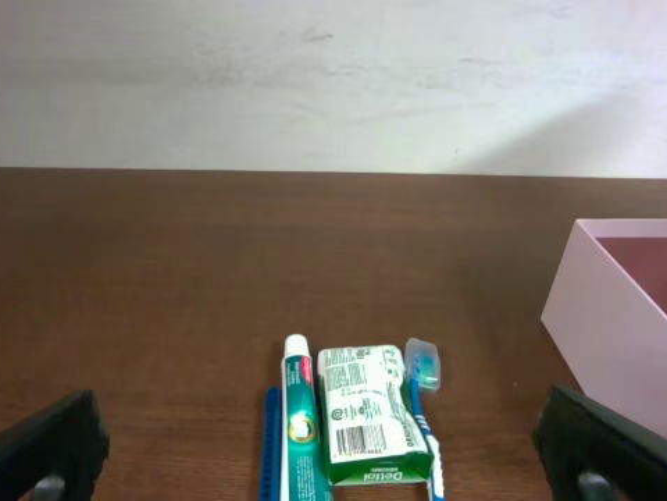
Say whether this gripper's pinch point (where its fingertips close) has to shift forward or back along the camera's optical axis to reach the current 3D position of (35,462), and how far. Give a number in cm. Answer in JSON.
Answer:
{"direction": "back", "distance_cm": 2.3}

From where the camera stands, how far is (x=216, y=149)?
610 mm

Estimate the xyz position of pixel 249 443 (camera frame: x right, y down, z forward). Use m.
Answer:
(-0.051, 0.117, 0.273)

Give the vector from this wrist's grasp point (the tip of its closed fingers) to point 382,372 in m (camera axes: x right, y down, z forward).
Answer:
(0.033, 0.042, 0.187)

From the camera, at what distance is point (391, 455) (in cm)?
23.4

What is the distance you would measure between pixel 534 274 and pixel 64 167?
2.035 feet

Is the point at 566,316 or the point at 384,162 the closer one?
the point at 566,316

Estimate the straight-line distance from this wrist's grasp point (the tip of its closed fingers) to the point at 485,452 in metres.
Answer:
0.218

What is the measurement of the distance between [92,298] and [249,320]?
0.472 feet

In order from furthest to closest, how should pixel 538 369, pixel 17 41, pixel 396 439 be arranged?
1. pixel 17 41
2. pixel 538 369
3. pixel 396 439

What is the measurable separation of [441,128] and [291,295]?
0.330 metres

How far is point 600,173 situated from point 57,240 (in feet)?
2.227

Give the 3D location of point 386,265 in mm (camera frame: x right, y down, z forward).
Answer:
(51, 14, 437)

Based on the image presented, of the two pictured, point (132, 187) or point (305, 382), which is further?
point (132, 187)

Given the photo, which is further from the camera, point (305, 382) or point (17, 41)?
point (17, 41)

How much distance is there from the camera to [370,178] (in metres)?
0.610

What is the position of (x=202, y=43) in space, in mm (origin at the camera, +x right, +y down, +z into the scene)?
(-159, -249, 539)

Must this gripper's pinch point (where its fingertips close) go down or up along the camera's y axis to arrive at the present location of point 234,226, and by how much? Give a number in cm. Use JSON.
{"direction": "up", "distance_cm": 6.1}

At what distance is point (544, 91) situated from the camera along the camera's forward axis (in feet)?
1.842

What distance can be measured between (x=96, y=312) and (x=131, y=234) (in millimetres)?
127

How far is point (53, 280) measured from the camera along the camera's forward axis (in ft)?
1.336

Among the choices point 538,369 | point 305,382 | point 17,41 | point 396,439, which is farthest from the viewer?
point 17,41

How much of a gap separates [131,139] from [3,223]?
190 mm

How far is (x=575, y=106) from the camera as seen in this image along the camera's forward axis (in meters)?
0.570

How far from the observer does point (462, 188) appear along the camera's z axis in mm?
588

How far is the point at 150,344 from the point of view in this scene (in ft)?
1.120

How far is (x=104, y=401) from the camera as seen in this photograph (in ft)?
0.969
